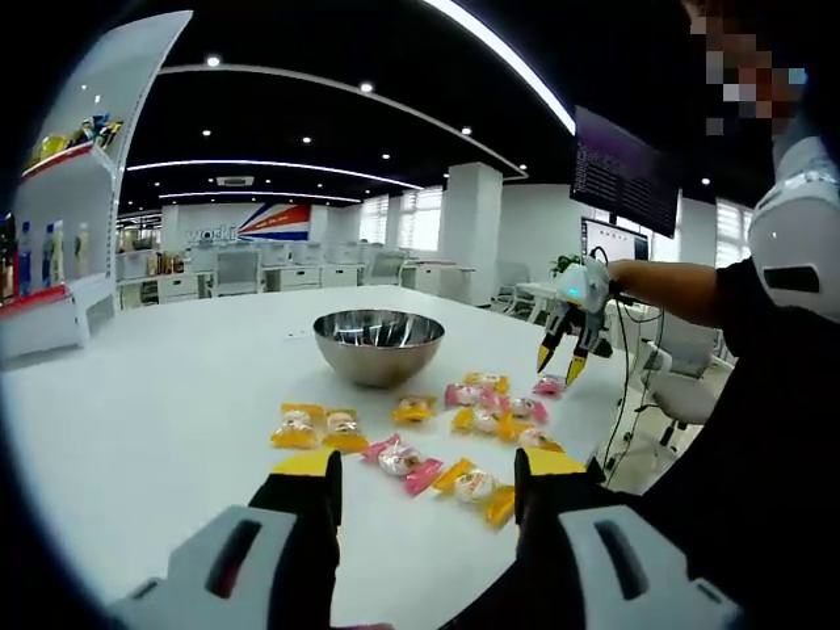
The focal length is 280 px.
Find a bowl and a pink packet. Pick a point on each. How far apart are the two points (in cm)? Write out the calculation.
Bowl: pixel (381, 357), depth: about 33.1 cm
Pink packet: pixel (395, 456), depth: about 24.3 cm
Offset in the image plane: about 8.9 cm
Depth offset = 33.1 - 24.3 = 8.8 cm
Distance = sqrt(offset in the image plane^2 + depth offset^2) = sqrt(8.9^2 + 8.8^2) = 12.5 cm
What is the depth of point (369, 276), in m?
2.87
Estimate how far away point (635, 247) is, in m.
0.86
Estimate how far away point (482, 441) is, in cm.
30.0
